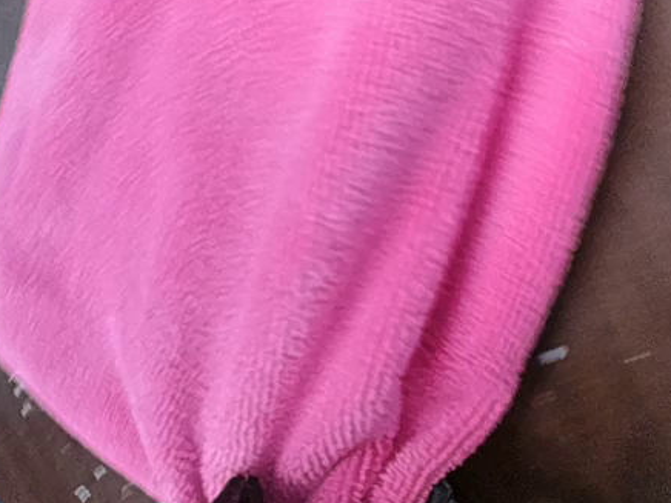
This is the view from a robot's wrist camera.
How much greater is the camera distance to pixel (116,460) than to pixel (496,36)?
4.9 centimeters.
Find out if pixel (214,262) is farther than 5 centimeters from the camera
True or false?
True.
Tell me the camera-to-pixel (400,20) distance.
7.8 centimeters.
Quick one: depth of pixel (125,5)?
11.0 centimeters.
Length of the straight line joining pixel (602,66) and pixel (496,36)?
1.8 centimeters.
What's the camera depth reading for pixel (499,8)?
7.6 centimeters.
